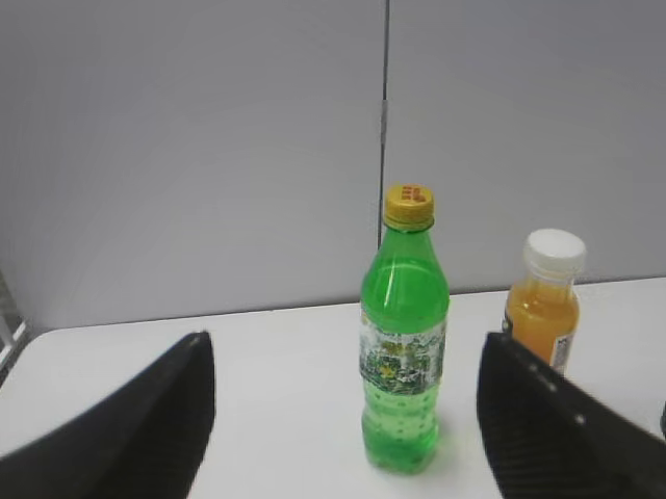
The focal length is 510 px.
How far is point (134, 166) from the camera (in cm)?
50.4
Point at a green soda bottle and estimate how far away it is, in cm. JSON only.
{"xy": [405, 342], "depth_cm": 34.5}
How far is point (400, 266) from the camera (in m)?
0.337
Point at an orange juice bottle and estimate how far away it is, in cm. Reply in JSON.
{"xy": [543, 300], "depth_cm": 38.2}
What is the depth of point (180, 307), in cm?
59.8
